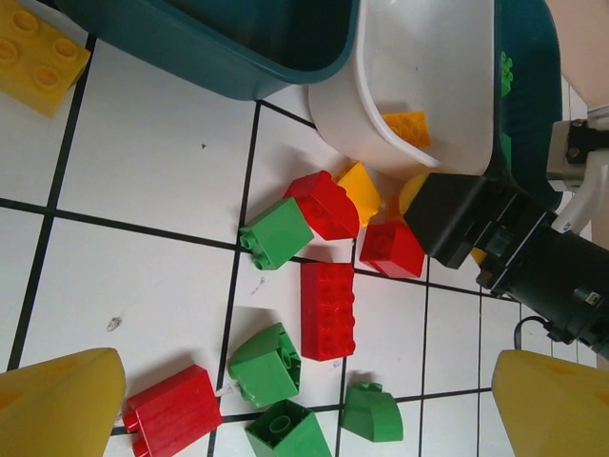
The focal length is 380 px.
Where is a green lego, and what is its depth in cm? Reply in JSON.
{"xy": [280, 232], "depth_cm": 23.4}
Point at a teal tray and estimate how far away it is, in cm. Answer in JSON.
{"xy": [244, 49], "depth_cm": 17.0}
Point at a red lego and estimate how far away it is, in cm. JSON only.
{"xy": [176, 411], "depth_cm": 18.7}
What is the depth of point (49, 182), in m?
0.174
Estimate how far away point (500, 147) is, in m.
0.315
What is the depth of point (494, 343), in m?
0.418
